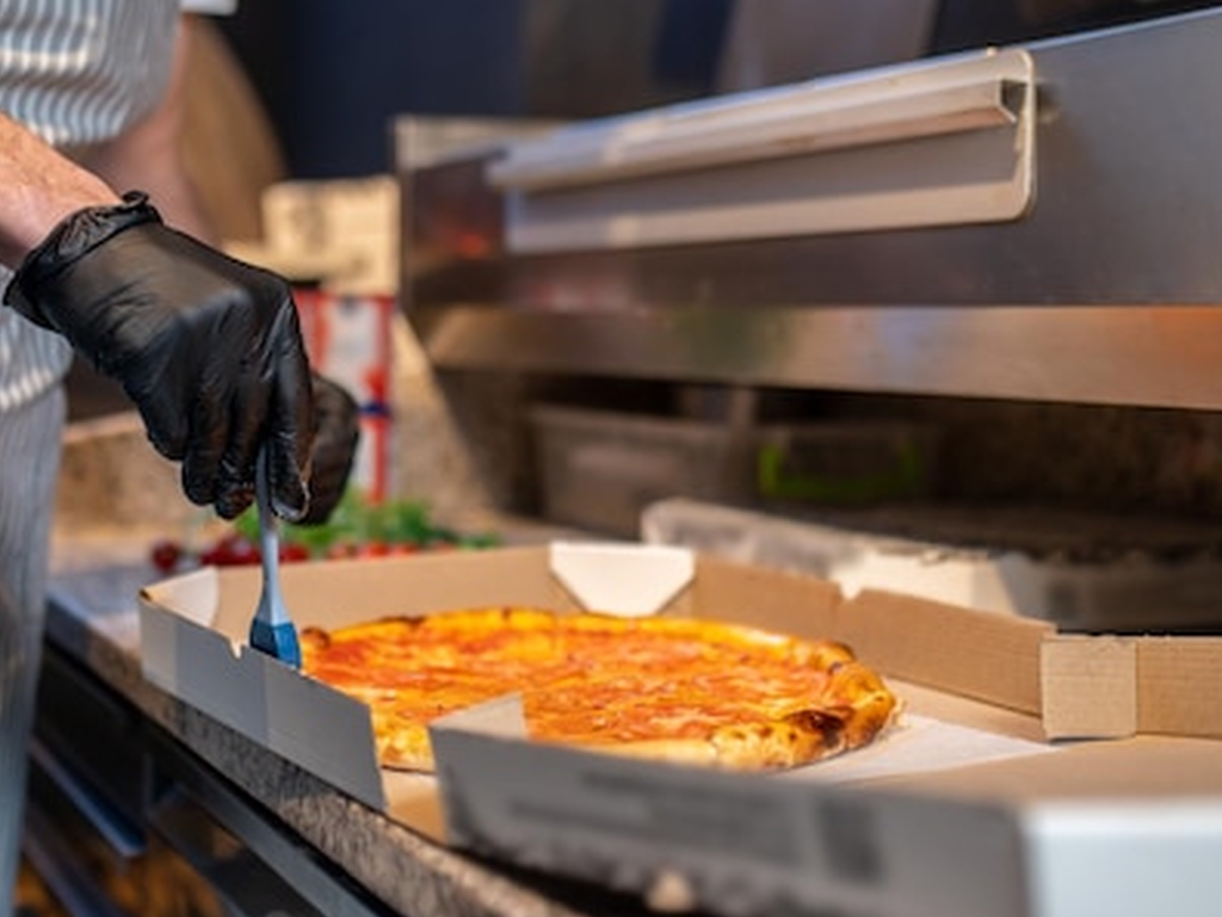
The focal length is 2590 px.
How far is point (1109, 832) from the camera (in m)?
0.854
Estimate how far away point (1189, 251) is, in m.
1.296
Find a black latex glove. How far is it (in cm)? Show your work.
Position in the image: (183, 347)
Edges: (66, 220), (340, 489)
Apparent size = sqrt((340 - 66)^2 + (489 - 220)^2) = 384 px
Real size: about 17.8 cm
Depth = focal length * real size / apparent size = 2590 * 17.8 / 384 = 120.1 cm
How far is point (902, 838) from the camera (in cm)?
87.2
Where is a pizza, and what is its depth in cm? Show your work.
Position in the image: (606, 683)
Edges: (303, 659), (896, 708)
Apparent size = sqrt((896 - 303)^2 + (708 - 659)^2) = 595 px
Real size: about 30.3 cm
Depth = focal length * real size / apparent size = 2590 * 30.3 / 595 = 131.9 cm
